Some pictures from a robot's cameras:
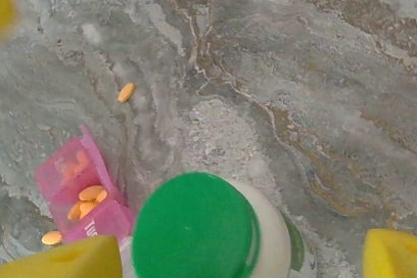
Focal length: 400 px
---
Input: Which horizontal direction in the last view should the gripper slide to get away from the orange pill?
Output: right
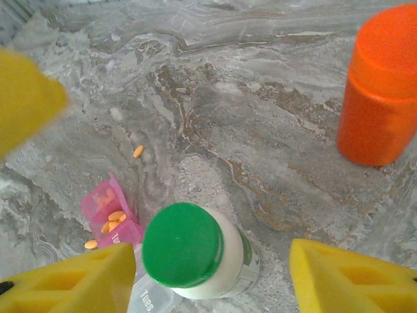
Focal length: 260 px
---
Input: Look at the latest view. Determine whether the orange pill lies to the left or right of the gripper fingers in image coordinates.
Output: left
